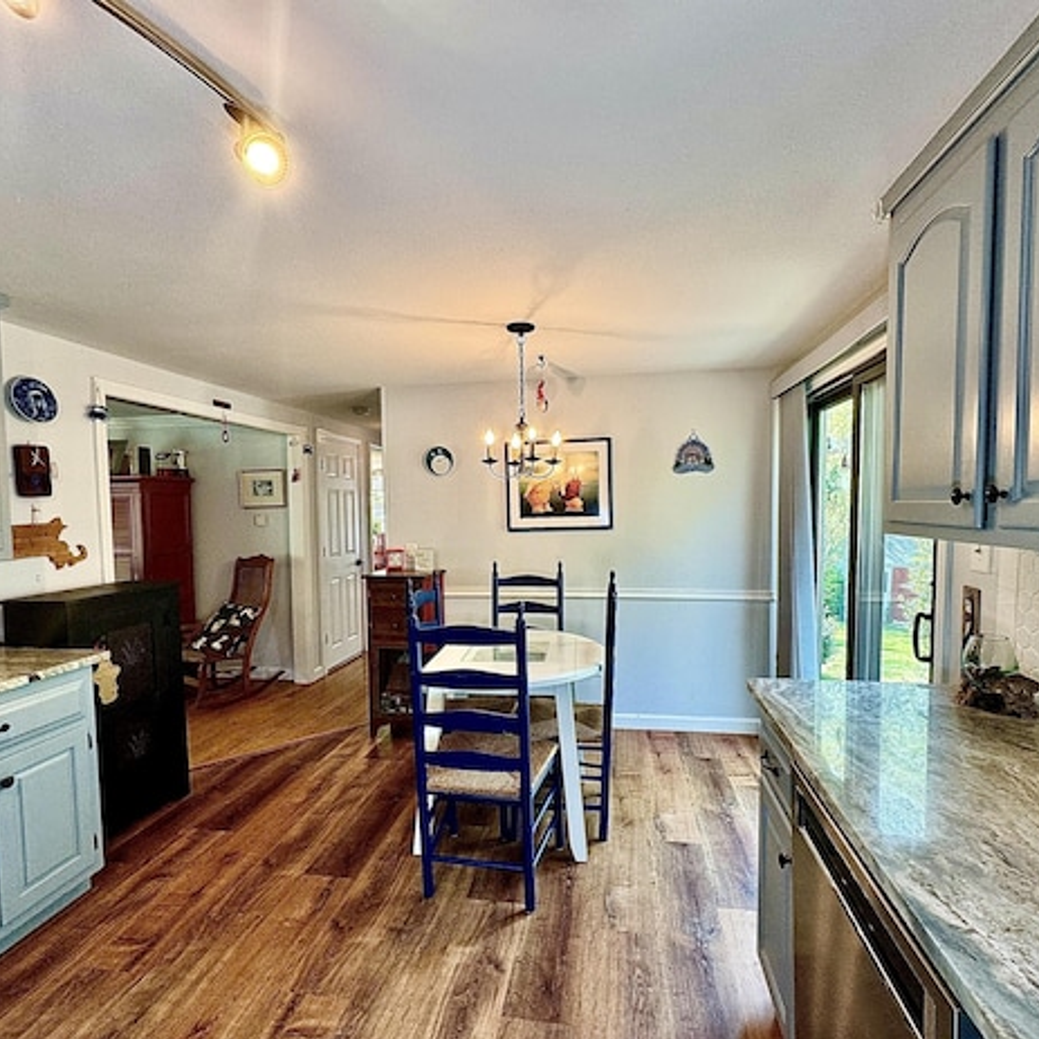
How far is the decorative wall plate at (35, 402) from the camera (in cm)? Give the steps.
Endpoints: (4, 400), (57, 400)
True size ≈ 24.4 cm
Size in the image = 57 − 4 = 53 px
Focal length ≈ 620 px
Depth = focal length × true size / size in the image = 620 × 24.4 / 53 = 285.4 cm
